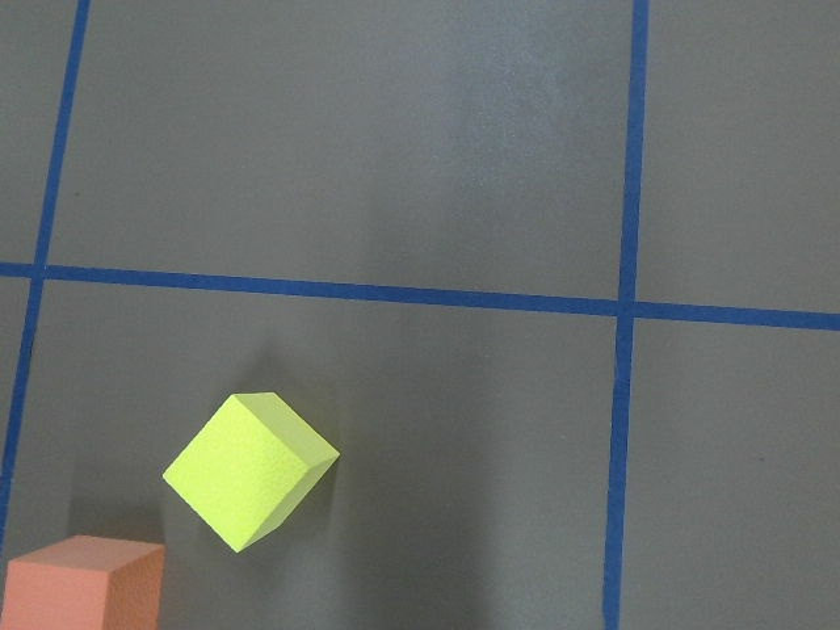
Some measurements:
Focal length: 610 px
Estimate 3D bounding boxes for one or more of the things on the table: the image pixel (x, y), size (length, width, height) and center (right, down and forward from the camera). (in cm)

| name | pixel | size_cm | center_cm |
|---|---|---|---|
| yellow-green cube | [255, 460] | [6.6, 6.5, 6.3] | [-9.3, 8.9, 36.0] |

